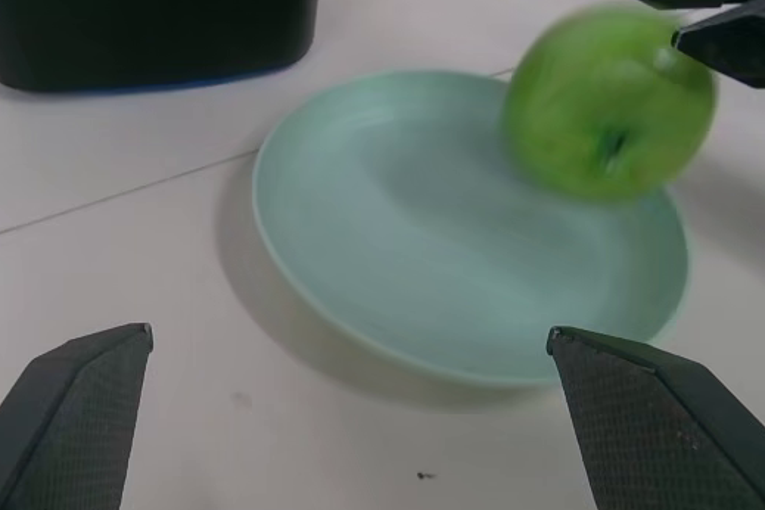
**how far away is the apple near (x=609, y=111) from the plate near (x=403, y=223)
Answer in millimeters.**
93 mm

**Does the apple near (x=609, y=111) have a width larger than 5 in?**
nope

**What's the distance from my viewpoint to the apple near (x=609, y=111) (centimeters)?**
21.1 cm

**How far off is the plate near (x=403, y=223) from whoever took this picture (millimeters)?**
268 mm

